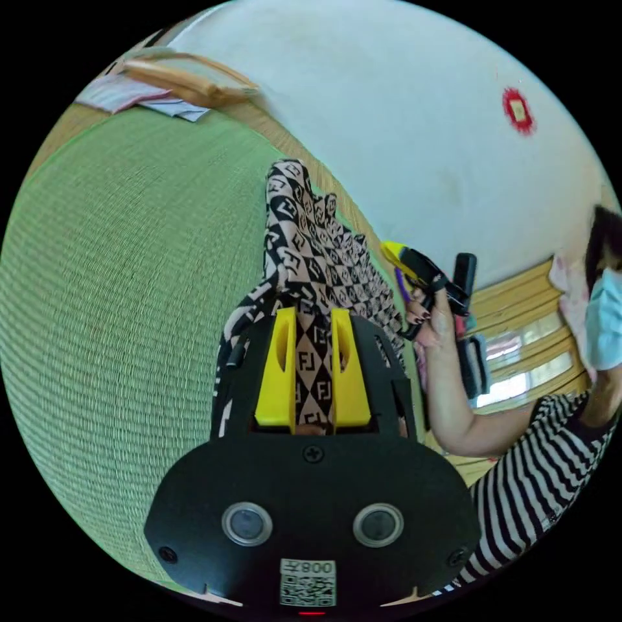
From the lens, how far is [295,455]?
0.046 m

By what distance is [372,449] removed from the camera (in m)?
0.047

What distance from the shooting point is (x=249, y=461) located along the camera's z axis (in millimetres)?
44

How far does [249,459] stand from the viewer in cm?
4.4

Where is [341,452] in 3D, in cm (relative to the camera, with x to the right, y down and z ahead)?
(0.8, 4.2, 4.7)

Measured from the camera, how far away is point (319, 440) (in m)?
0.051

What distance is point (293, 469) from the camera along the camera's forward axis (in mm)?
43

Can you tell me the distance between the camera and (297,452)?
47mm

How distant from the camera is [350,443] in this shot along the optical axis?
0.050 metres

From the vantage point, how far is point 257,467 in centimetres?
4.3

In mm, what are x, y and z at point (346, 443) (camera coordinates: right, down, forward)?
(10, 40, 50)
